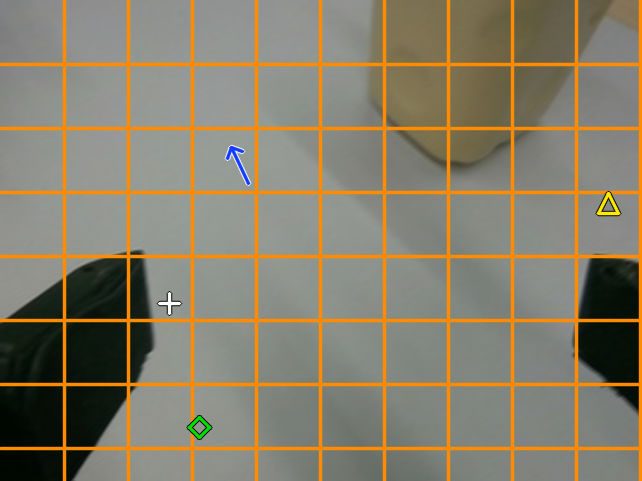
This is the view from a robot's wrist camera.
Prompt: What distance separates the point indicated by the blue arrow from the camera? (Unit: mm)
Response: 245

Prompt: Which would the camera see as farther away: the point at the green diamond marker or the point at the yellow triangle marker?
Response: point at the yellow triangle marker

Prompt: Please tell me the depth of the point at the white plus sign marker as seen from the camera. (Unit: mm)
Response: 199

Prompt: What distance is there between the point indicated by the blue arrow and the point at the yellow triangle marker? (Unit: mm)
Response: 202

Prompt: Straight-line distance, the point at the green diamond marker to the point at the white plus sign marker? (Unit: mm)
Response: 57

